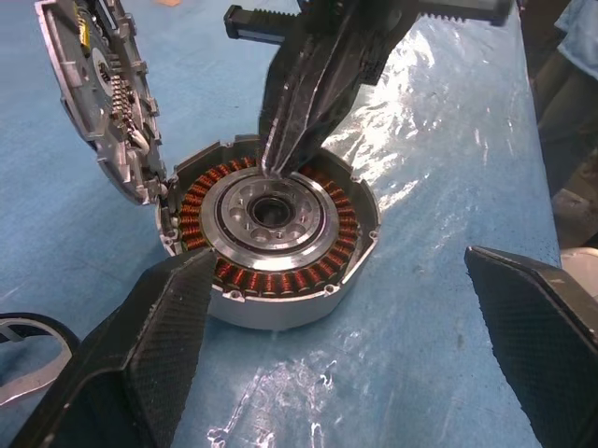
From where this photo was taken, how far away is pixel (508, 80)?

355 millimeters

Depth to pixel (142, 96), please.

136 millimeters

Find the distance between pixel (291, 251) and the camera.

147 millimeters

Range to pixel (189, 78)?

272 millimeters

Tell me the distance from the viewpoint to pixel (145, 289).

72 millimeters

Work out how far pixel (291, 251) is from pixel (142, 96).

81 millimeters

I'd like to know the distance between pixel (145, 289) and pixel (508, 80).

398 millimeters

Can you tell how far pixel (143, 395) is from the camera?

61 millimeters

